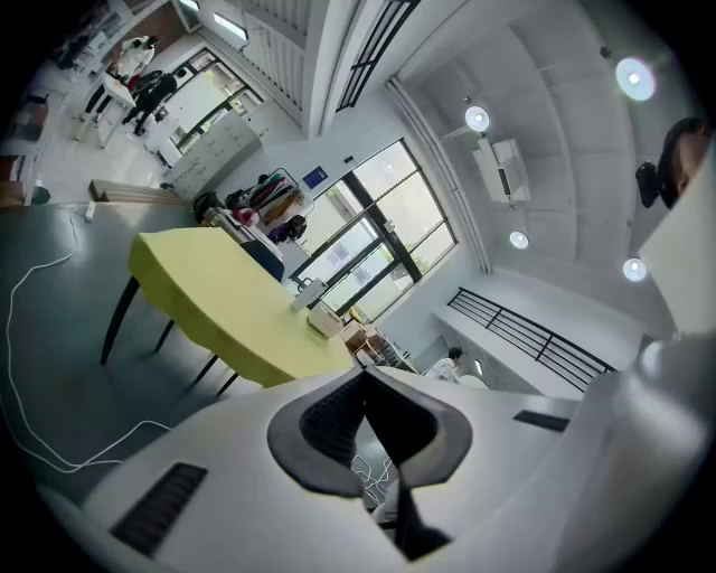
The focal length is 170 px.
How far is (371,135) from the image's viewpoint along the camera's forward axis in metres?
3.127

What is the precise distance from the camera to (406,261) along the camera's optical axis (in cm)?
470.0

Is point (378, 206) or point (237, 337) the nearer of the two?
point (237, 337)

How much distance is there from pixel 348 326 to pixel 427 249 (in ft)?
10.654

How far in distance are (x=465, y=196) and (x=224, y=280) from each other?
5.220 m

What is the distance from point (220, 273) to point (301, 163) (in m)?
3.425

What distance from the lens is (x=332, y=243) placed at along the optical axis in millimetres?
3957

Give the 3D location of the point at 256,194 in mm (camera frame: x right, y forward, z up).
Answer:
(-1788, 2465, 1585)

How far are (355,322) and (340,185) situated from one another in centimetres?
329.9

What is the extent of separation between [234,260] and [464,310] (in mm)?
5629

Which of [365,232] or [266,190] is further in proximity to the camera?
[365,232]

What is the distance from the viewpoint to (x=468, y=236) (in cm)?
470.0

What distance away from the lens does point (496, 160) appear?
2527 mm

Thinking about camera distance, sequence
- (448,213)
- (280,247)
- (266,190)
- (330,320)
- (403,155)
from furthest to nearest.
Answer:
(448,213), (403,155), (280,247), (266,190), (330,320)

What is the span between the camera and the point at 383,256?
176.54 inches

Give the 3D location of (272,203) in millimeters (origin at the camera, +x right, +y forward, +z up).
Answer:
(-1525, 2595, 1437)

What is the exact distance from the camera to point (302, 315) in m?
1.012

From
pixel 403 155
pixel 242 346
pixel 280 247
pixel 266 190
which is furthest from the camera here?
pixel 403 155

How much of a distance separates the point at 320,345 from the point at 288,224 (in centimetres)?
276.7

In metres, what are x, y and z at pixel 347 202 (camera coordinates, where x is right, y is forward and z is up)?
(-0.295, 3.769, 1.979)

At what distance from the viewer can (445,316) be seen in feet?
15.802

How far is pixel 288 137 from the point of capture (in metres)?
2.642

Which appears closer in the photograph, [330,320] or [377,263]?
[330,320]
